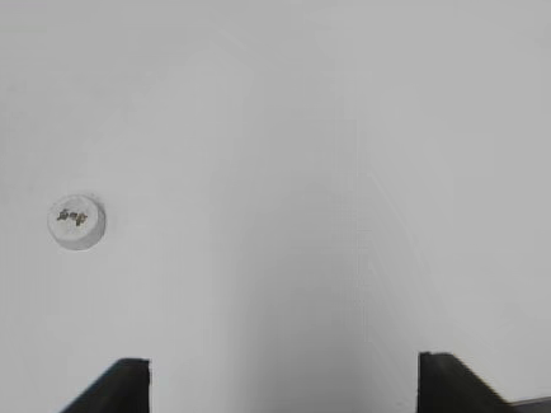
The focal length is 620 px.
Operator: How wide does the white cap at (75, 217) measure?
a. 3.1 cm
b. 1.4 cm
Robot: a
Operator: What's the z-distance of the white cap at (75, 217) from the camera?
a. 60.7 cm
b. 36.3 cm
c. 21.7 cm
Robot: b
